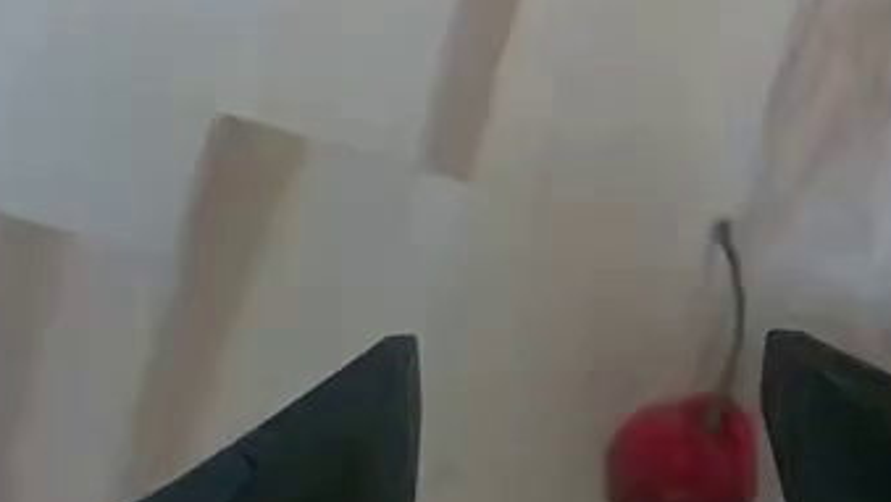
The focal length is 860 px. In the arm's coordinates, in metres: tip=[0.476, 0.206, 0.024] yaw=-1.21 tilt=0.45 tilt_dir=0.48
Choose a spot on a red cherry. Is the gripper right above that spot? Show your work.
Red cherry: pixel (682, 453)
Where the gripper would land: (589, 347)
Error right in the picture ≈ 0.014 m
Error up in the picture ≈ -0.015 m
Picture right, in the arm's axes = (cos(yaw), sin(yaw)) = (cos(-1.21), sin(-1.21)) = (0.353, -0.936)
Picture up, in the arm's axes = (-sin(yaw), cos(yaw)) = (0.936, 0.353)
Move = error right × picture right + error up × picture up = 0.014 × (0.353, -0.936) + (-0.015) × (0.936, 0.353) = (-0.009, -0.018) m
New position = tip + move = (0.476, 0.206) + (-0.009, -0.018) = (0.467, 0.188) m
Distance to move = √((-0.009)² + (-0.018)²) = 0.02012 m
Lined up (within 0.02 m)? 0.02012 ≥ 0.02, so no
